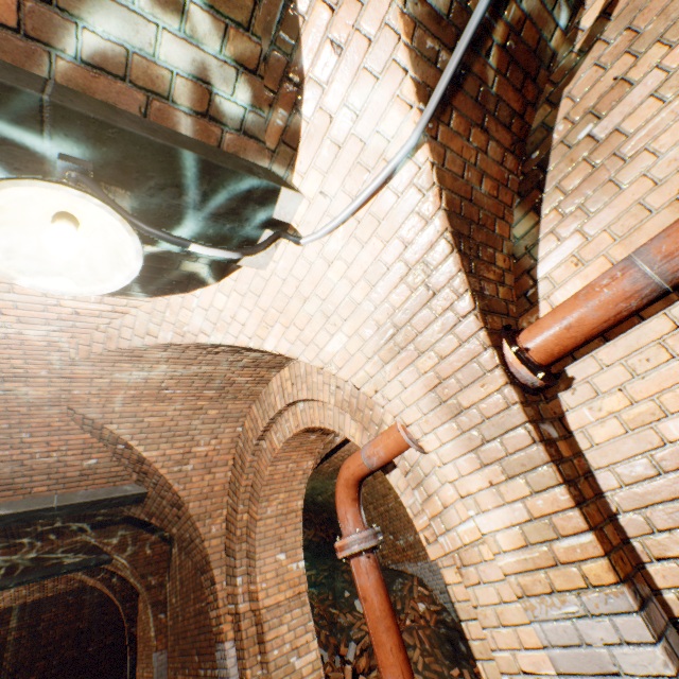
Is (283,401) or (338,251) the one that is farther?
(283,401)

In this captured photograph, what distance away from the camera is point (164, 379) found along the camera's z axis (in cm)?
364

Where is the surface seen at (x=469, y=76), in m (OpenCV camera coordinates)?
(0.61, -1.24, 1.60)

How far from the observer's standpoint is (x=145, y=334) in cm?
277

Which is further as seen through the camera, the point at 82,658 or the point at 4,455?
the point at 82,658

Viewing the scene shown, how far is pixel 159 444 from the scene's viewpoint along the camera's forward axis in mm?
4301

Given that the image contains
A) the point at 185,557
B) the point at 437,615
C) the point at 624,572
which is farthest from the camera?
the point at 437,615

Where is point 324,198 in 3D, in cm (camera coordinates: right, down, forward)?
(-8, -75, 181)

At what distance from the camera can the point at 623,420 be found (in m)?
1.50

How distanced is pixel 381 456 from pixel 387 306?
3.78ft

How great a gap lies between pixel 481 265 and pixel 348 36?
3.84ft

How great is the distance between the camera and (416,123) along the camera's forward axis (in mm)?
1492

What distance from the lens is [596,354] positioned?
160 cm

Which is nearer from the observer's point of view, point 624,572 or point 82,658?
point 624,572

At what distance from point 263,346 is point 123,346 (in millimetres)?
1293

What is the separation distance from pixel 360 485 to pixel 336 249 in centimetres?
190

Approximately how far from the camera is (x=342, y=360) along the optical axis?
7.43 feet

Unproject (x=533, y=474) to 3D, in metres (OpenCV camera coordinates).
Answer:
(0.89, 0.62, 1.56)

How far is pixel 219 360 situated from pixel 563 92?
3.38 m

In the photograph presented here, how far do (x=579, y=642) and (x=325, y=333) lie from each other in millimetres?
1886

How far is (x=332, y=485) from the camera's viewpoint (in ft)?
31.7

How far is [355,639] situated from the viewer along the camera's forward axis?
7191mm

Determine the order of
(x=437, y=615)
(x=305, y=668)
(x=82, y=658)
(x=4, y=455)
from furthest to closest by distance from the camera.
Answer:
(x=82, y=658) > (x=437, y=615) > (x=305, y=668) > (x=4, y=455)
